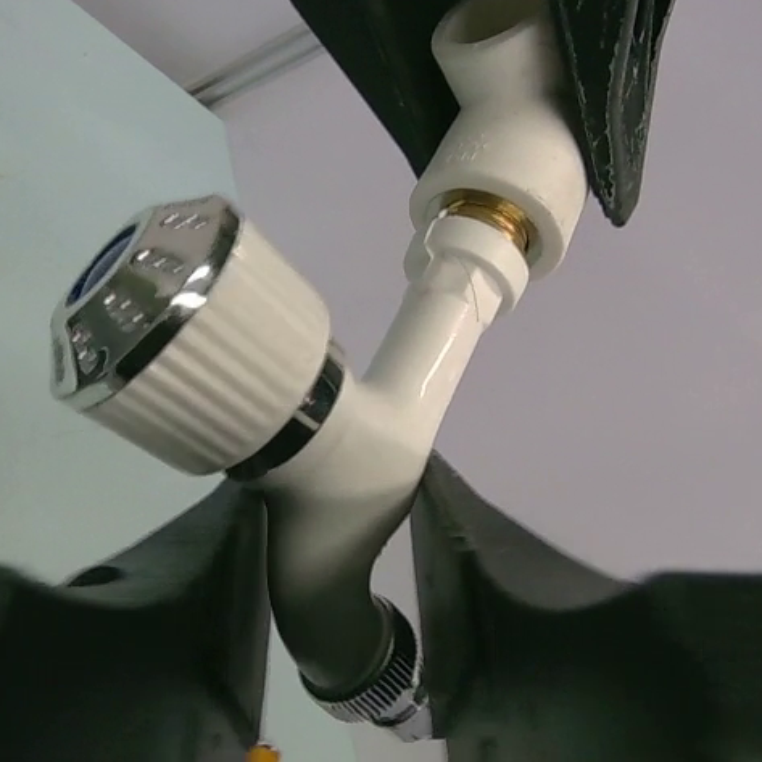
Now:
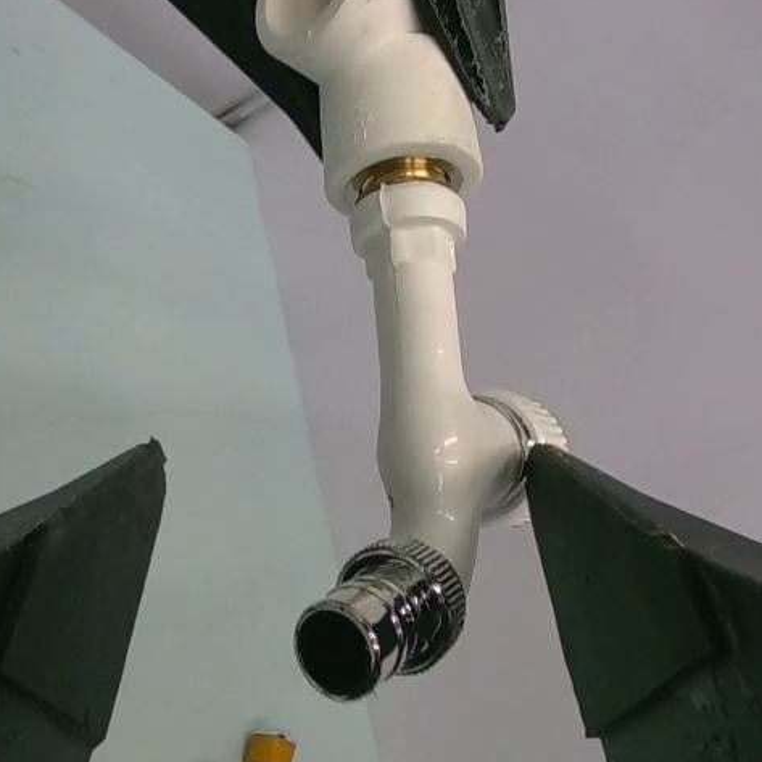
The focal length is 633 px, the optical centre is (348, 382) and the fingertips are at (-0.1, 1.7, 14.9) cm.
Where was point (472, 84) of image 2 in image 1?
[595, 186]
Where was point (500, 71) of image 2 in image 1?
[632, 168]
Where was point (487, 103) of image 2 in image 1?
[610, 206]
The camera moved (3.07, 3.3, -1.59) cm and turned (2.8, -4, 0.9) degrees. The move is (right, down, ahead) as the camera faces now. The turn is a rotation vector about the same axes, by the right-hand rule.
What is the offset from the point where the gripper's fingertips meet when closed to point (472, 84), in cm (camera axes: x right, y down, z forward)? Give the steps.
Same point in image 1: (595, 186)
Lens distortion: small
Without the rotation = (595, 186) rotated by (-2.8, 4, -0.9) degrees = (641, 210)
Shift in x = 641 − 472 = 169 px
Pixels from centre = 641 − 348 = 293 px
Depth = (focal length × move right − pixels from centre × move ahead) ÷ shift = (633 × 3.07 − 293 × (-1.59)) ÷ 169 = (1943.31 − (-465.87)) ÷ 169 = 2409.18 ÷ 169 = 14.3 cm
Right of the camera = (x − centre x) × depth ÷ focal length = (472 − 348) × 14.3 ÷ 633 = 2.8 cm
Down from the camera = (y − centre y) × depth ÷ focal length = (84 − 382) × 14.3 ÷ 633 = -6.7 cm
Offset = (right, down, depth) − fingertips = (2.8, -6.7, 14.3) − (-0.1, 1.7, 14.9) = (2.9, -8.4, -0.6) cm
If I closed now, would that point be between the fingertips? no
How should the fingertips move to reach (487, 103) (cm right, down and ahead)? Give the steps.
Same point in image 1: (610, 206)
Lens distortion: small
Without the rotation = (610, 206) rotated by (-2.8, 4, -0.9) degrees = (657, 229)
Shift in x = 657 − 487 = 170 px
Pixels from centre = 657 − 348 = 309 px
Depth = (focal length × move right − pixels from centre × move ahead) ÷ shift = (633 × 3.07 − 309 × (-1.59)) ÷ 170 = (1943.31 − (-491.31)) ÷ 170 = 2434.62 ÷ 170 = 14.3 cm
Right of the camera = (x − centre x) × depth ÷ focal length = (487 − 348) × 14.3 ÷ 633 = 3.1 cm
Down from the camera = (y − centre y) × depth ÷ focal length = (103 − 382) × 14.3 ÷ 633 = -6.3 cm
Offset = (right, down, depth) − fingertips = (3.1, -6.3, 14.3) − (-0.1, 1.7, 14.9) = (3.2, -8.0, -0.6) cm
If I closed now, would that point be between the fingertips? no
